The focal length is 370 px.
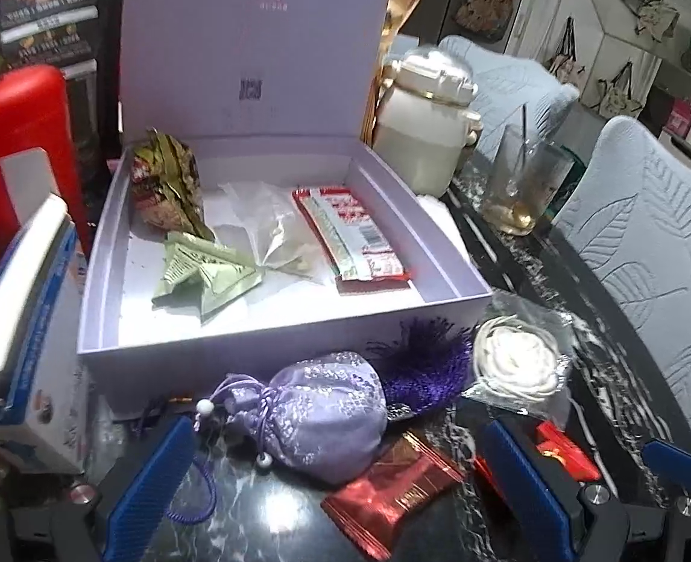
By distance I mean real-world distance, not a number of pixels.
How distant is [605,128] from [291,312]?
19.46 inches

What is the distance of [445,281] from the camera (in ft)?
0.813

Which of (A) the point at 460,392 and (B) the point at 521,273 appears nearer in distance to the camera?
(A) the point at 460,392

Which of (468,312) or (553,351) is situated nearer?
(468,312)

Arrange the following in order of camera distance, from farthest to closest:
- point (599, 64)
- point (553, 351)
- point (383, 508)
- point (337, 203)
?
1. point (599, 64)
2. point (337, 203)
3. point (553, 351)
4. point (383, 508)

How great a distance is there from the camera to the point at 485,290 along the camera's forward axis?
8.32 inches

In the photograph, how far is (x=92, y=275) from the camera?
0.157 meters

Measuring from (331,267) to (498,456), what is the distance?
200 millimetres

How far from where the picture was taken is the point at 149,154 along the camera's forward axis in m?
0.251

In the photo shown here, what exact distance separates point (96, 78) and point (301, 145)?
20.2 cm

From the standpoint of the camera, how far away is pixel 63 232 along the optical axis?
5.85 inches

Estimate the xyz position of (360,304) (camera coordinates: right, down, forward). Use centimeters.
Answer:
(1.0, 1.6, 25.5)

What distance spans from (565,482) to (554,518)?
12 millimetres

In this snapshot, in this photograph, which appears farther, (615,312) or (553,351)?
(615,312)

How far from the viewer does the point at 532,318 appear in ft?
0.890

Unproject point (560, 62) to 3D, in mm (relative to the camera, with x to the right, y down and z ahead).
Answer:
(1141, -1188, 1477)

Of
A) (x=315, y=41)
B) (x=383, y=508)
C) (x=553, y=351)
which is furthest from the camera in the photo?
(x=315, y=41)

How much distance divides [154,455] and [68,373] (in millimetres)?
106

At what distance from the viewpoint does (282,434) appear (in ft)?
0.491

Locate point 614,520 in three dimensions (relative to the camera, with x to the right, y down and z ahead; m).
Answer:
(0.058, 0.048, 0.050)

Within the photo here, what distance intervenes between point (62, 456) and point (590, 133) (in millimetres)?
2587

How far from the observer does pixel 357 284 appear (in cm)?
26.8

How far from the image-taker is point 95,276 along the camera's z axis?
0.162 m
